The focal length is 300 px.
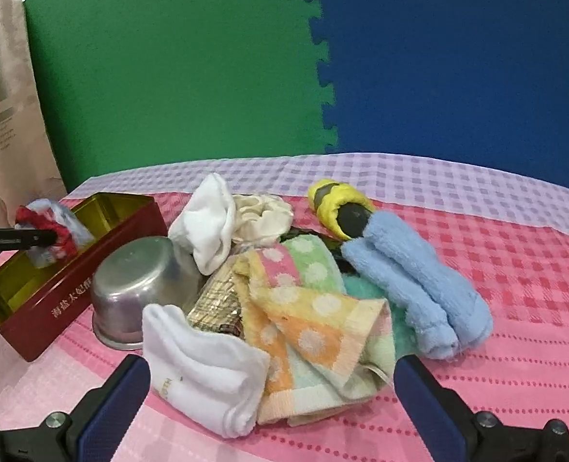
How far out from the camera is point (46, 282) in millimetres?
222

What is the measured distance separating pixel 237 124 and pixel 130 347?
16.52 inches

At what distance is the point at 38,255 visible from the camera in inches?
9.87

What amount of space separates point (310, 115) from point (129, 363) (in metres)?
0.451

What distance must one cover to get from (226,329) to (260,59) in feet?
1.370

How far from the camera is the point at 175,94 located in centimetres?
50.8

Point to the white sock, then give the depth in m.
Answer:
(204, 379), 0.138 m

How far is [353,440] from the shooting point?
134 mm

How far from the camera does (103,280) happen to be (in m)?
0.219

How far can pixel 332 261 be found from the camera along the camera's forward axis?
194 mm

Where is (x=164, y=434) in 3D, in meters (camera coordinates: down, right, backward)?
(0.127, -0.076, -0.144)

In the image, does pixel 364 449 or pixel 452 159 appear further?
pixel 452 159

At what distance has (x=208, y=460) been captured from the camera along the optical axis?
13.0 centimetres

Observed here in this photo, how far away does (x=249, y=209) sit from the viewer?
0.951ft

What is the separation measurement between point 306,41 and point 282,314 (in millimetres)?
407

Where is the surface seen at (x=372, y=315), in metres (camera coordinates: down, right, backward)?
(0.041, 0.044, -0.140)

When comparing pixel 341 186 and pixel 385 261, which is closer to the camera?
pixel 385 261

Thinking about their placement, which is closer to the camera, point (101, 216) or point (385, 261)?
point (385, 261)
